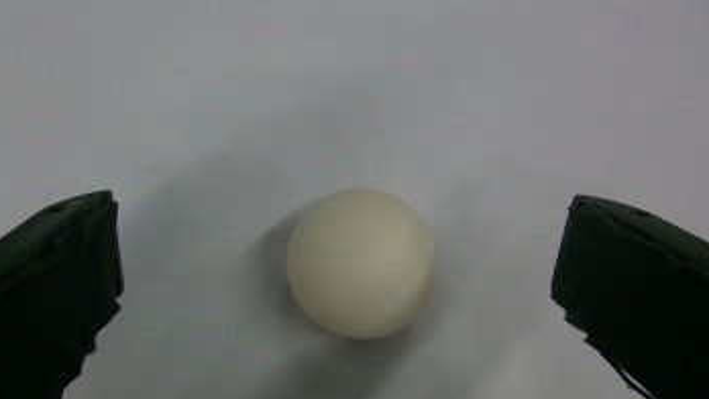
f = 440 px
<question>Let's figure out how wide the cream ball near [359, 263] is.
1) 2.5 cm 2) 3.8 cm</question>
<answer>2)</answer>
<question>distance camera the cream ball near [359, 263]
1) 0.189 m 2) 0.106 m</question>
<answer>2)</answer>
